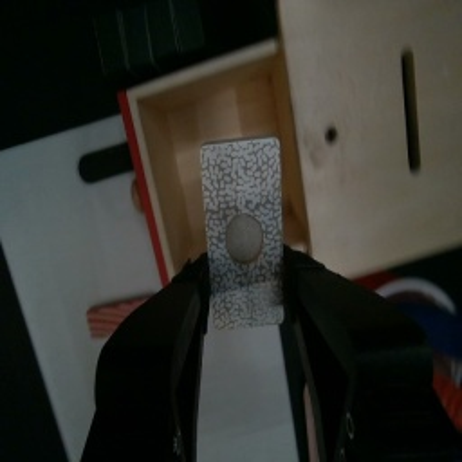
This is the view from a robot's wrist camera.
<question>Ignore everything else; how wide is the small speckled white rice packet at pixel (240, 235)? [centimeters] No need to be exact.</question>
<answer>about 3 centimeters</answer>
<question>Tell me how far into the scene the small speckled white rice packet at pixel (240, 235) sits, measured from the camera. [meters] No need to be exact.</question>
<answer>about 0.13 meters</answer>
